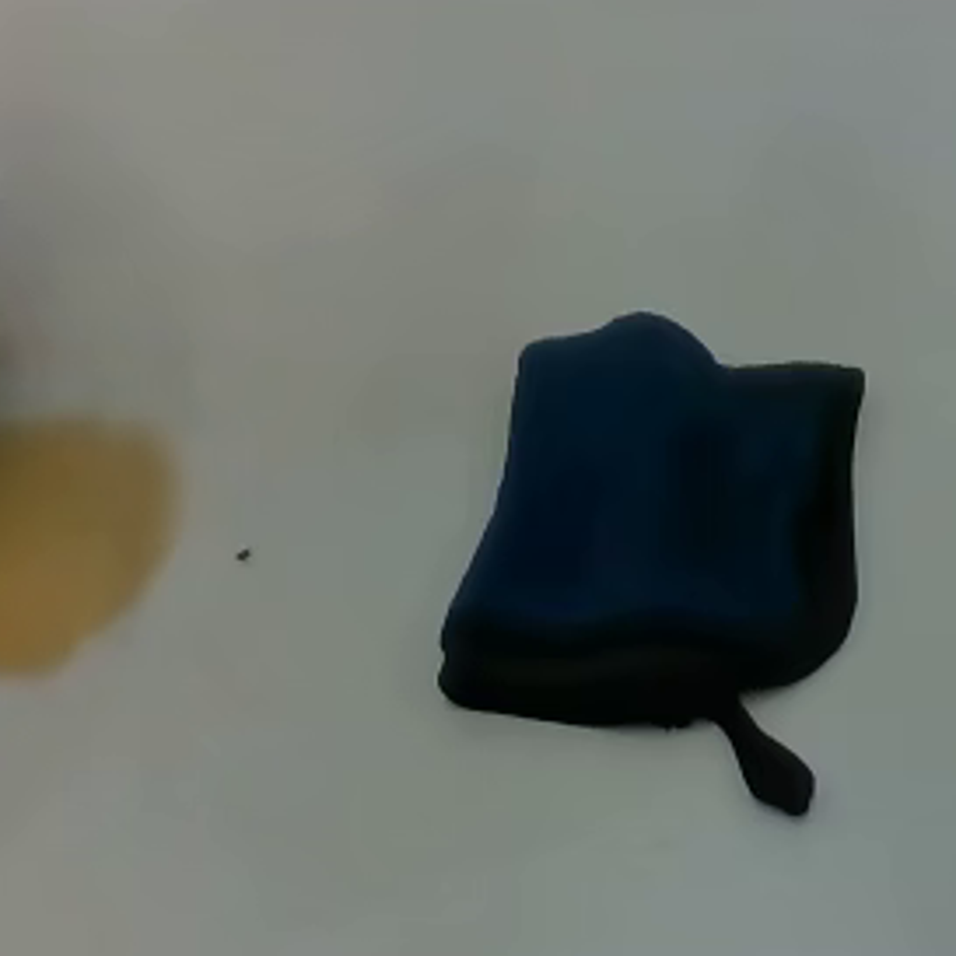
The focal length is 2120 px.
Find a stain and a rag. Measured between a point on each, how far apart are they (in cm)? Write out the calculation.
Stain: at (36, 541), depth ≈ 60.5 cm
Rag: at (653, 541), depth ≈ 56.4 cm
Difference in the image plane ≈ 17.5 cm
Depth difference = 60.5 − 56.4 = 4.1 cm
Straight-line distance = √(difference in the image plane² + depth difference²) = √(17.5² + 4.1²) = 18.0 cm
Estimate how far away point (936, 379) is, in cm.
60.7
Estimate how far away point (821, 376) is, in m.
0.600
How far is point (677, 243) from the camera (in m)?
0.646
